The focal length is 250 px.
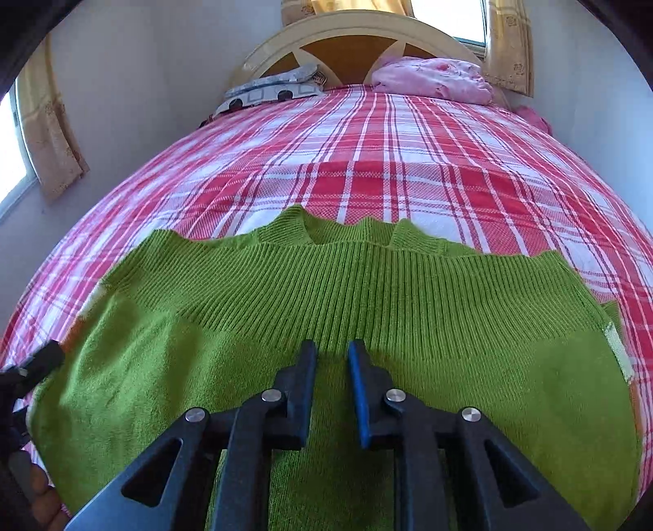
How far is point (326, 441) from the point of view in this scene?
0.090 meters

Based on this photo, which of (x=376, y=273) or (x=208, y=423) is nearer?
(x=208, y=423)

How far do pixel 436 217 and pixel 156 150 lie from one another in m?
1.880

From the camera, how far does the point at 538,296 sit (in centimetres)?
12.1

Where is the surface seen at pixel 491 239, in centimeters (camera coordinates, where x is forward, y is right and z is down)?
(16.9, 12.7, -3.4)

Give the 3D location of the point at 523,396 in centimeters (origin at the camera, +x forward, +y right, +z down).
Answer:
(8.6, 9.3, 5.5)

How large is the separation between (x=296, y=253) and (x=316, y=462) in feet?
0.408

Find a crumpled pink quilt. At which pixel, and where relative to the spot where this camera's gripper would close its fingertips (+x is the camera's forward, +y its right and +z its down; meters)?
(432, 75), offset (0.588, 0.419, -0.889)

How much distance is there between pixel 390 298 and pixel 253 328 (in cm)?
7.6

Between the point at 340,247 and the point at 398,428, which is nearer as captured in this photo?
the point at 398,428

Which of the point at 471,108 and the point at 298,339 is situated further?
the point at 471,108

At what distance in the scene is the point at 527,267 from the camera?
135 millimetres

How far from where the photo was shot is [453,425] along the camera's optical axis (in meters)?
0.063

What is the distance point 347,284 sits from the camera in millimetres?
143

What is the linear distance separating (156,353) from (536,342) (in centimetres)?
21.6

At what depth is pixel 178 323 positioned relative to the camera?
133 millimetres

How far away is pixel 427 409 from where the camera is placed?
66mm

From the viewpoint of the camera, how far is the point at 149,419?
90 mm
